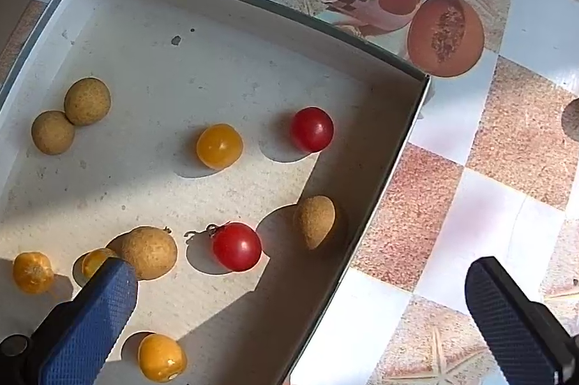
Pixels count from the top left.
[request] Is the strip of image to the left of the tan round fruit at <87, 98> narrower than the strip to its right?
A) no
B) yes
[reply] B
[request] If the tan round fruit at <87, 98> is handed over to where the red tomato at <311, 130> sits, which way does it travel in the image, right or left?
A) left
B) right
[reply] B
